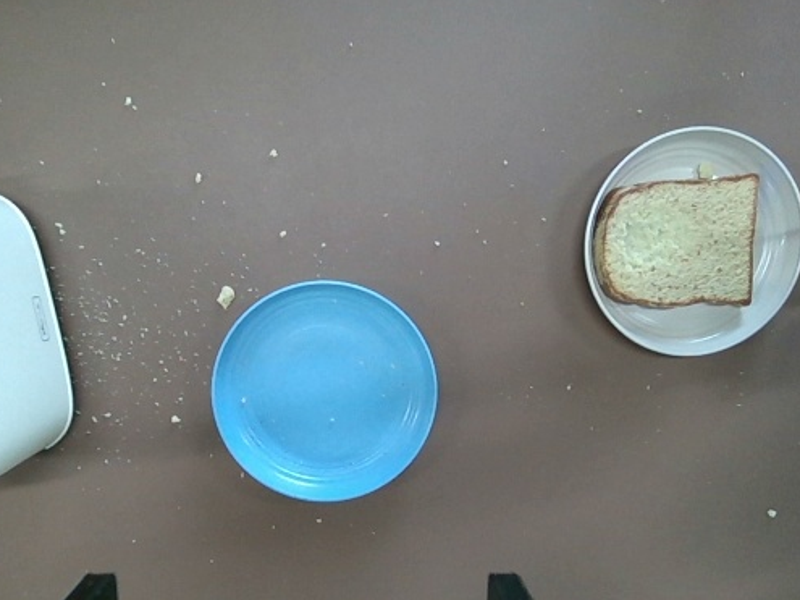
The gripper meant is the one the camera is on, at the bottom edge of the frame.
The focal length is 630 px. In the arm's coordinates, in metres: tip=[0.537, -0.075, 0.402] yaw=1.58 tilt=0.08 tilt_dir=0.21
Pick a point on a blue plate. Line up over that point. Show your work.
Blue plate: pixel (324, 388)
Where the gripper would land: (325, 345)
Error right in the picture ≈ -0.003 m
Error up in the picture ≈ -0.040 m
Picture right, in the arm's axes = (cos(yaw), sin(yaw)) = (cos(1.58), sin(1.58)) = (-0.009, 1.000)
Picture up, in the arm's axes = (-sin(yaw), cos(yaw)) = (-1.000, -0.009)
Move = error right · picture right + error up · picture up = -0.003 · (-0.009, 1.000) + (-0.040) · (-1.000, -0.009) = (0.040, -0.003) m
Target = tip + move = (0.537, -0.075) + (0.040, -0.003) = (0.577, -0.078) m
Length of the move = √(0.040² + (-0.003)²) = 0.040 m
Lined up to begin with (within 0.02 m)? 0.040 ≥ 0.02, so no
